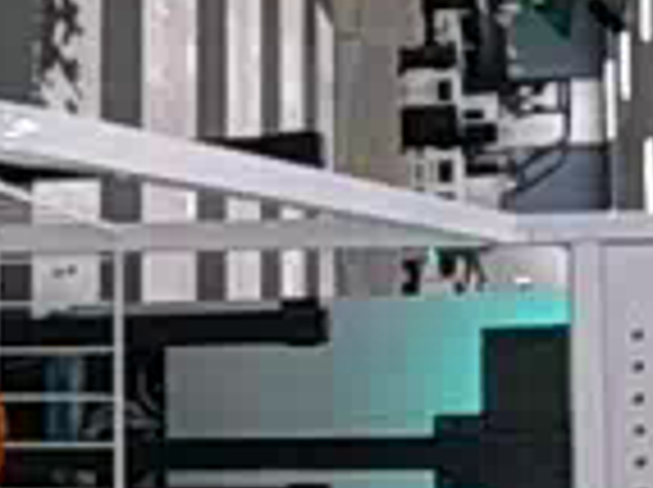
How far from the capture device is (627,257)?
0.499 m

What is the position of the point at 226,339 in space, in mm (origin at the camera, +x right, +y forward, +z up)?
(-177, 1752, -173)

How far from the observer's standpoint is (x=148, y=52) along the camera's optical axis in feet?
11.123

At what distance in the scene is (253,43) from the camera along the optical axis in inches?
183.56

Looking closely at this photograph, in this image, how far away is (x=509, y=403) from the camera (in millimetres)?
1408

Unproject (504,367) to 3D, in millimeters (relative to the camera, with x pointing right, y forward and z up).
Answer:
(264, 1452, -184)

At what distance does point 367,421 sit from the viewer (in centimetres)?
216.0

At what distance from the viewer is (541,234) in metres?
0.509

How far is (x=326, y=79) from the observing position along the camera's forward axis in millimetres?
6287

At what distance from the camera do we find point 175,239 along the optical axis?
54.7cm

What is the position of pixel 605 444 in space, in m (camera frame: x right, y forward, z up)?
(0.140, 0.488, -0.102)

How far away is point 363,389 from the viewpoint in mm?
2169
